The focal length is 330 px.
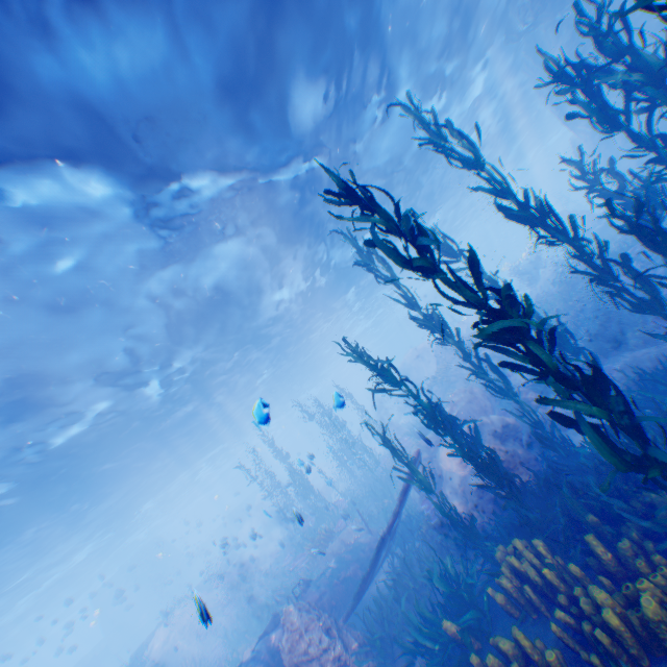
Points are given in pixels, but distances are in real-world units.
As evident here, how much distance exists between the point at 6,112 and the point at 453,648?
1278 centimetres

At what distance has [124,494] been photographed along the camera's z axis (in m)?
27.5

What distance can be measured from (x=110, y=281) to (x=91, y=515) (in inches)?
964

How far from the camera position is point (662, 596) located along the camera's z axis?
139 inches

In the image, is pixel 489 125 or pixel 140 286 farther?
pixel 489 125

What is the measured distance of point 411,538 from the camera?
12.2 metres

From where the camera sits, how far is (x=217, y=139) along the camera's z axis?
30.9 ft

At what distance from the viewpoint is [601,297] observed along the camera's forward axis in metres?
14.2

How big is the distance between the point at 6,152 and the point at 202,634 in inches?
990

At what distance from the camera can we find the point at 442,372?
23.0 metres

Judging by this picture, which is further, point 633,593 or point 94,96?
point 94,96

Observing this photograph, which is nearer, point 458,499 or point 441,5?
point 458,499

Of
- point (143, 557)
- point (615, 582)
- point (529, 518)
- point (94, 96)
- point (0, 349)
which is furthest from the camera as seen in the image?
point (143, 557)

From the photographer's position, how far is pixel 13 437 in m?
12.6

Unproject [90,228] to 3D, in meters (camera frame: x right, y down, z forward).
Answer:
(-6.38, -2.75, 8.74)

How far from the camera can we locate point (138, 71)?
22.9 ft

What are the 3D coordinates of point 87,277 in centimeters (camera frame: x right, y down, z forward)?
(-722, -163, 977)

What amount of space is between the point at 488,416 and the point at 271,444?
717 inches

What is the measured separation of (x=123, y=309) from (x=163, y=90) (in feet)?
23.6

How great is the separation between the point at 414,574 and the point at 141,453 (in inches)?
847

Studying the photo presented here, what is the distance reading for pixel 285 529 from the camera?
36.3m

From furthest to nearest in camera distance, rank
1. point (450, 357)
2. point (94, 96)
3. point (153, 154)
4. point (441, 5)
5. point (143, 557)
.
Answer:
point (143, 557) > point (450, 357) > point (441, 5) > point (153, 154) > point (94, 96)

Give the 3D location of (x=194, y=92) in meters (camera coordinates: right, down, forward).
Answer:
(-3.36, -5.83, 8.05)
